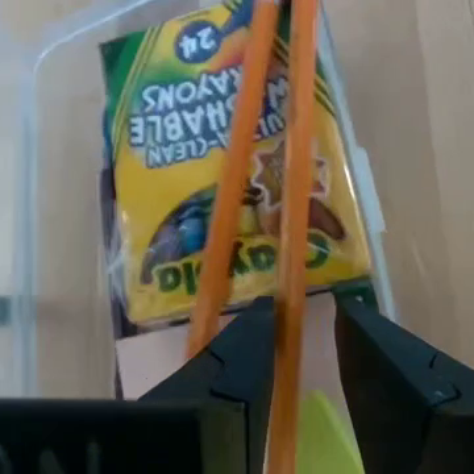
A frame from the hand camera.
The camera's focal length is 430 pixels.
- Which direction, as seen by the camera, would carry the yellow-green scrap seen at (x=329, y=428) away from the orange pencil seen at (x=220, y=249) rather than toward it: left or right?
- right
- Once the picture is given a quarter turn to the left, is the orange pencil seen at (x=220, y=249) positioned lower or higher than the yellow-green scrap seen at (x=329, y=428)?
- lower
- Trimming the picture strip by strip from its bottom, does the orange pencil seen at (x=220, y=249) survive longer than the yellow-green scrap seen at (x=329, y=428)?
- yes
